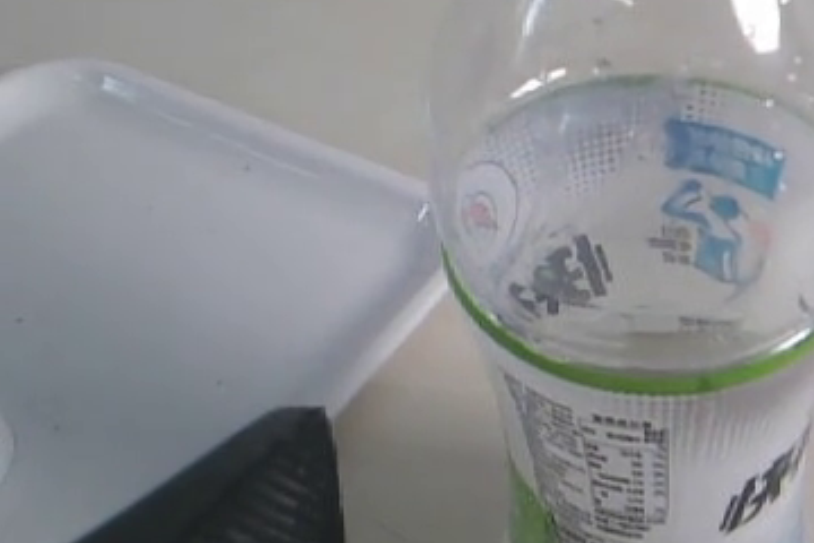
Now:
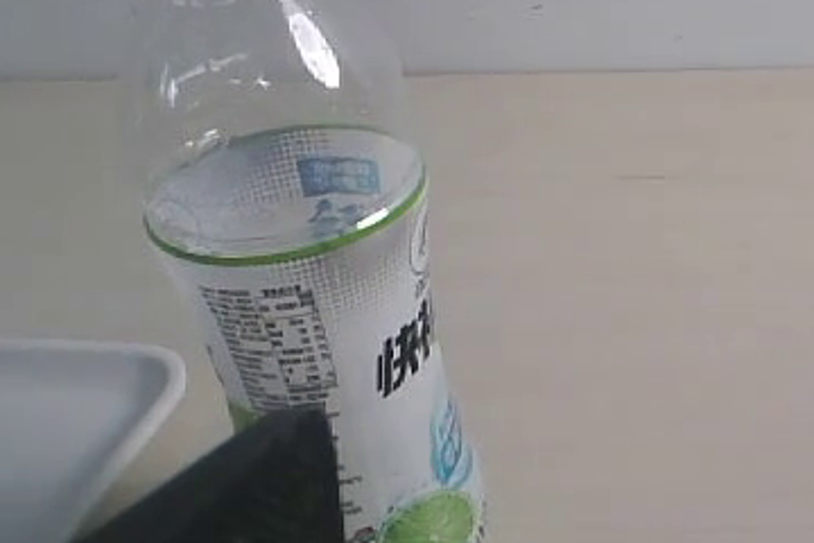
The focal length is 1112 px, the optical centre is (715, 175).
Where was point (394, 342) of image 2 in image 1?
[759, 478]
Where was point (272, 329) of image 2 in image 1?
[593, 450]
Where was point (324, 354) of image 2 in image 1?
[659, 491]
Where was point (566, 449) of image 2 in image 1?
out of view
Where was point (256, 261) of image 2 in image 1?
[597, 382]
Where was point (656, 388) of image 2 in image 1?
out of view
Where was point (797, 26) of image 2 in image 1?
out of view
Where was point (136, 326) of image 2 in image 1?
[430, 149]
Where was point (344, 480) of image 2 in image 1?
out of view
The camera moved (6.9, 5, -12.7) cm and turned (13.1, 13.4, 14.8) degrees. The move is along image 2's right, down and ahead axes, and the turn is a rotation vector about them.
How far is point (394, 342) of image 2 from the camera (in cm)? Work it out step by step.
Match in image 1: (759, 478)
Lens distortion: small
Corrected for the turn = (759, 478) rotated by (-13.1, -13.4, -14.8) degrees = (610, 789)
Disparity in y = 789 - 342 = 447 px
Pixels from centre = 789 - 175 = 614 px
Depth = (focal length * move down - pixels from centre * move ahead) / disparity = (1112 * 5 - 614 * (-12.7)) / 447 = (5560 - (-7797.8)) / 447 = 13357.8 / 447 = 29.9 cm
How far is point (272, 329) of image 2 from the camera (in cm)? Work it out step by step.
Match in image 1: (593, 450)
Lens distortion: small
Corrected for the turn = (593, 450) rotated by (-13.1, -13.4, -14.8) degrees = (418, 825)
Disparity in y = 825 - 329 = 496 px
Pixels from centre = 825 - 175 = 650 px
Depth = (focal length * move down - pixels from centre * move ahead) / disparity = (1112 * 5 - 650 * (-12.7)) / 496 = (5560 - (-8255)) / 496 = 13815 / 496 = 27.9 cm
